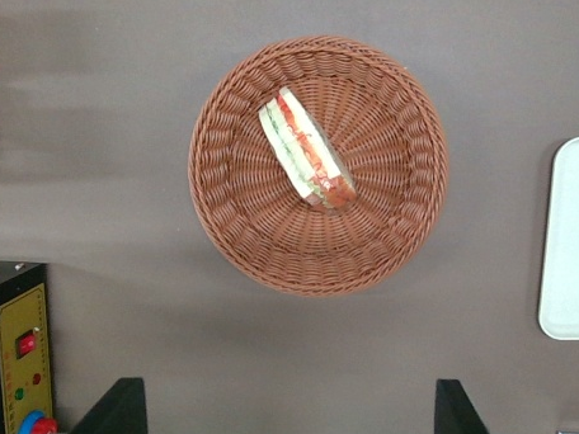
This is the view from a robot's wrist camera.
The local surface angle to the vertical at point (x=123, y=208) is 90 degrees.
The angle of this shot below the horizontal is 80 degrees.
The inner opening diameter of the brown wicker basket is 275 millimetres.
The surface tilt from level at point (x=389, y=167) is 1 degree.
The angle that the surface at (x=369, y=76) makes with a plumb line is 27 degrees.
